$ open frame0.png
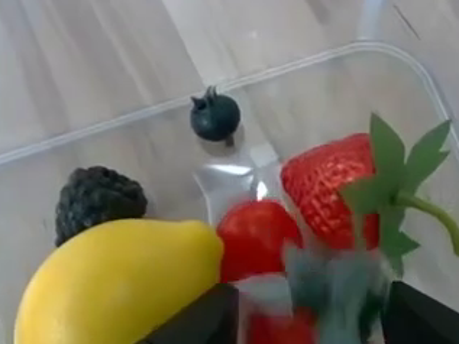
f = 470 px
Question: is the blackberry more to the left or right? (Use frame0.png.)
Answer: left

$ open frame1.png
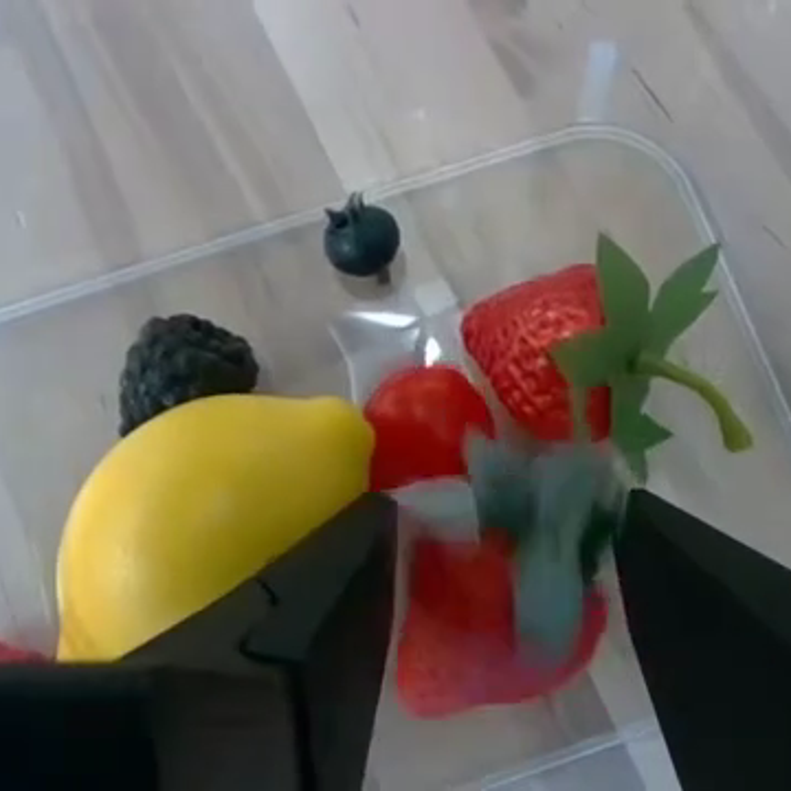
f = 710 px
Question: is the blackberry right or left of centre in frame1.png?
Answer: left

